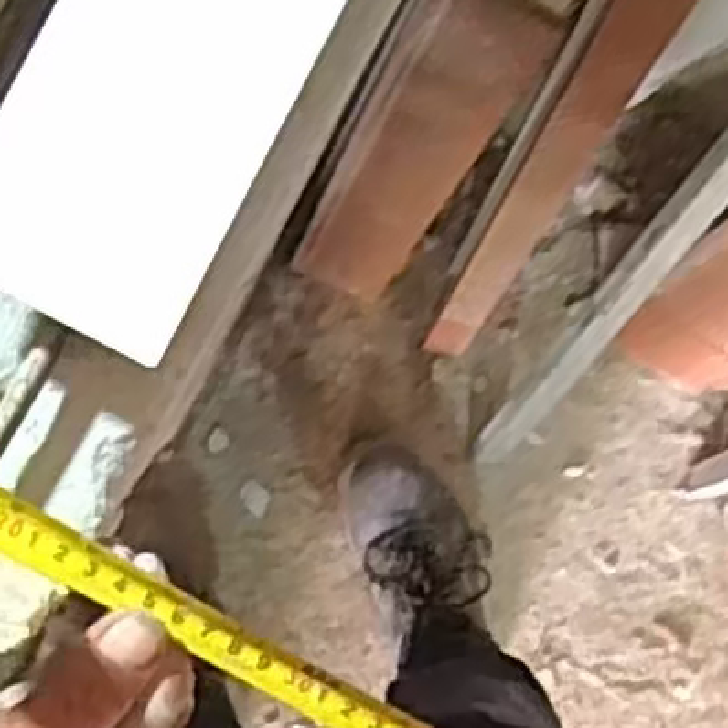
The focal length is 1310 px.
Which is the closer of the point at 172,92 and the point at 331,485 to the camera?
the point at 172,92

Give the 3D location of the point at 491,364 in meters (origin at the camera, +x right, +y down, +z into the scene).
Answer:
(0.123, 0.001, 1.271)

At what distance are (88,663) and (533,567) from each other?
944mm

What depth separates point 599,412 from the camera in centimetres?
129.9

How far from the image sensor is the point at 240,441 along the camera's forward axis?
1.249 metres

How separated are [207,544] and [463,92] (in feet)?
1.827

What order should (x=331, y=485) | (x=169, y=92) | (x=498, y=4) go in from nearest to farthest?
(x=169, y=92) < (x=498, y=4) < (x=331, y=485)

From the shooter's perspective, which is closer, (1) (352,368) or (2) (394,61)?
(2) (394,61)

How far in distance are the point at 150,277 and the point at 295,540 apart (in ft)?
2.949

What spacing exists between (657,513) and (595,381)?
0.146 m

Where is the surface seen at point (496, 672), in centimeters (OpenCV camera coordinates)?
(10.8, 25.2, 106.3)

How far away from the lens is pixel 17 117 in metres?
0.366

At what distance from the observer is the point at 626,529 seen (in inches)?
51.27

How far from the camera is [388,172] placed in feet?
3.307

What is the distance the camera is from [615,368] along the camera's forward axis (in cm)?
129.0

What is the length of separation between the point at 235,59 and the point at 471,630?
0.851 m

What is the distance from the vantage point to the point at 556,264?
1.285 m

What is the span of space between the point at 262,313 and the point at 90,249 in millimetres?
890

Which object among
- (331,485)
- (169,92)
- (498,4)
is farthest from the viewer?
(331,485)

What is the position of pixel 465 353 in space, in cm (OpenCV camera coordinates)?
(9.8, -1.0, 126.3)

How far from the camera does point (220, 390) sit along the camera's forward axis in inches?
49.51

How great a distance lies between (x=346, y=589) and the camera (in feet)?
4.105
